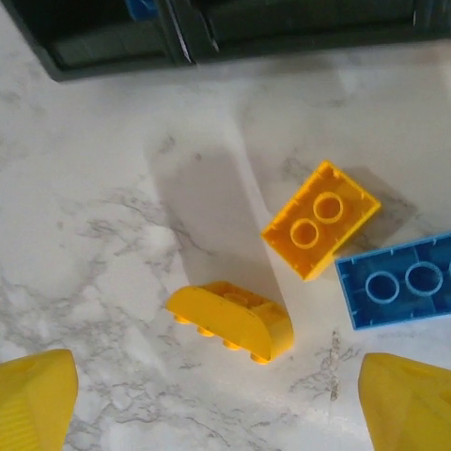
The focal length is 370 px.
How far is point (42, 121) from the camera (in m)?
0.309
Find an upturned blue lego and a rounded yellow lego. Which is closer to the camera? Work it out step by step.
Upturned blue lego: at (427, 274), depth ≈ 14.8 cm
Rounded yellow lego: at (230, 320), depth ≈ 17.8 cm
Depths: 14.8 < 17.8
Answer: upturned blue lego
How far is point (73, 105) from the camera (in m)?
0.290
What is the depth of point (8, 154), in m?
0.332
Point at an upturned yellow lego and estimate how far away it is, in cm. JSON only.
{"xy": [319, 219], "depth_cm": 16.8}
